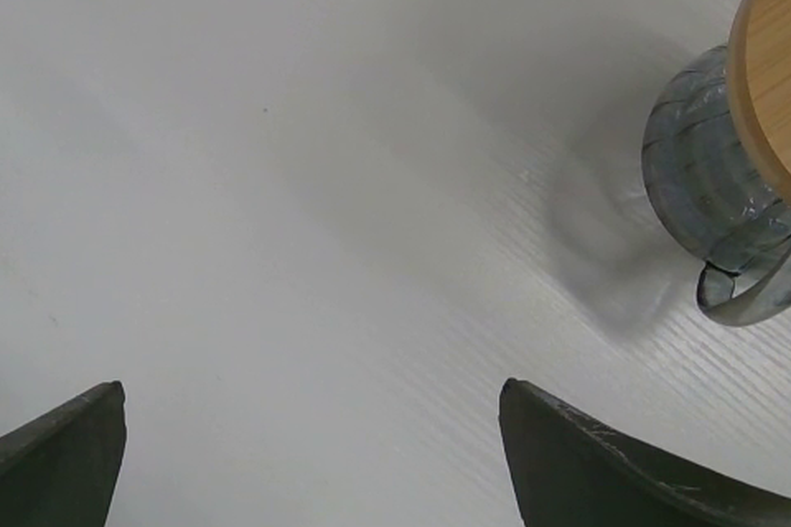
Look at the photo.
The approach depth from the fingertips to the jug near (744, 129) is about 93 mm.
In the left-right direction, the jug near (744, 129) is displaced from the claw by 136 mm to the right.
